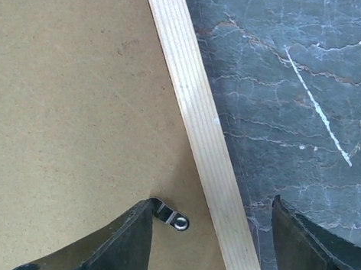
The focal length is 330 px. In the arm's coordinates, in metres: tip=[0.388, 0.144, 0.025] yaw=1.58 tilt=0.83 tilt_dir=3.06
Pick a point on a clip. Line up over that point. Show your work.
Clip: pixel (172, 217)
Spot straight below the gripper: (211, 204)
Gap right in the picture: about -0.018 m
Gap up in the picture: about -0.007 m
Picture right, in the arm's axes = (cos(yaw), sin(yaw)) = (cos(1.58), sin(1.58)) = (-0.009, 1.000)
Picture up, in the arm's axes = (-sin(yaw), cos(yaw)) = (-1.000, -0.009)
Move = gap right * picture right + gap up * picture up = -0.018 * (-0.009, 1.000) + (-0.007) * (-1.000, -0.009) = (0.007, -0.018) m
New position = tip + move = (0.388, 0.144) + (0.007, -0.018) = (0.395, 0.126) m
Distance to move = sqrt(0.007^2 + (-0.018)^2) = 0.019 m
Already lined up (within 0.02 m)? 0.019 < 0.02, so yes
